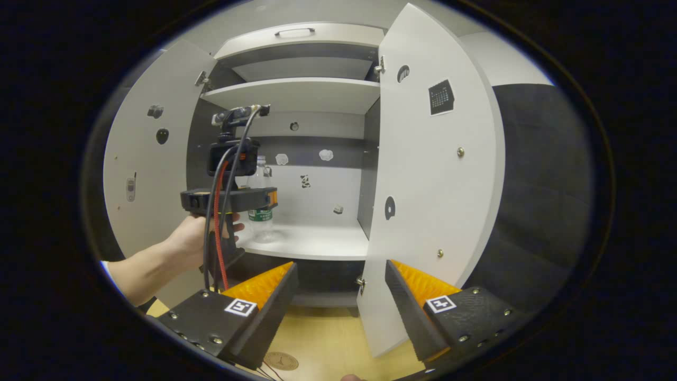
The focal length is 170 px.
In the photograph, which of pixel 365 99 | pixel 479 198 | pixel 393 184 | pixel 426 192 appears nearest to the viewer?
pixel 479 198

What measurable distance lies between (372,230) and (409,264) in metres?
0.167

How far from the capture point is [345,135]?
1.886 ft

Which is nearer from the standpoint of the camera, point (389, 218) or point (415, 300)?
point (415, 300)

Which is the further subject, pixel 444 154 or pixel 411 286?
pixel 444 154

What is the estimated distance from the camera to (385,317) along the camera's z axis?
21.1cm

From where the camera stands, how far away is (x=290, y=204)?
595 mm

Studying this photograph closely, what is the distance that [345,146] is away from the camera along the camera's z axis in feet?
1.906

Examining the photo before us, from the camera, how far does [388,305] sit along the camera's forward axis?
8.50 inches

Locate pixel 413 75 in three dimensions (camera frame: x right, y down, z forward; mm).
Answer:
(103, -186, 159)

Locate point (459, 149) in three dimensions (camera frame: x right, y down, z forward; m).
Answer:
(0.101, -0.043, 0.111)

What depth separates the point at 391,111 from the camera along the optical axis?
25.9 cm

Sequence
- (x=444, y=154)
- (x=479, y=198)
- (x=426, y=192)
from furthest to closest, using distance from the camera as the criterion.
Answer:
(x=426, y=192) > (x=444, y=154) > (x=479, y=198)

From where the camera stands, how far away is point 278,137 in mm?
550

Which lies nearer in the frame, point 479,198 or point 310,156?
point 479,198

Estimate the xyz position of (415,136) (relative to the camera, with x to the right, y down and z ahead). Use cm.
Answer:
(9.6, -8.2, 18.4)

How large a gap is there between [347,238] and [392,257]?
0.233 m

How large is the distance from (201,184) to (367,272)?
52.1 centimetres

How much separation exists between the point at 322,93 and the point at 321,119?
0.560 feet

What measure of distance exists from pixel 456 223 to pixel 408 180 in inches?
4.26

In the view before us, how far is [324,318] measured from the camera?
440mm

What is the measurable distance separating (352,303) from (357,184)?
464mm

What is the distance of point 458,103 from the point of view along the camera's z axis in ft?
0.319
